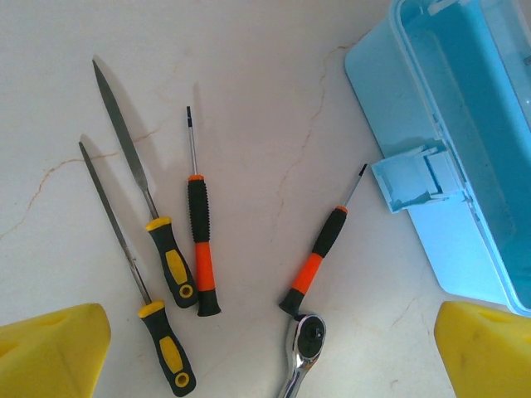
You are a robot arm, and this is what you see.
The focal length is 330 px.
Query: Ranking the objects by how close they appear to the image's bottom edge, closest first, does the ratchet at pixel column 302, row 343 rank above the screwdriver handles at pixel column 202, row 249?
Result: yes
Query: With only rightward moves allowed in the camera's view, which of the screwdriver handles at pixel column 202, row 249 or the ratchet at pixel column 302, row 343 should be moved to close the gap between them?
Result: the screwdriver handles
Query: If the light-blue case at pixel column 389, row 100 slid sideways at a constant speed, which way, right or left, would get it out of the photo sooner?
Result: right
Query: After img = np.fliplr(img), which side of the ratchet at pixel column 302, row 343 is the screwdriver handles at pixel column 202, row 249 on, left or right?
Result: right
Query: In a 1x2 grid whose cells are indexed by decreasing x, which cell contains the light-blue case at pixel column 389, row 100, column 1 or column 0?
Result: column 0
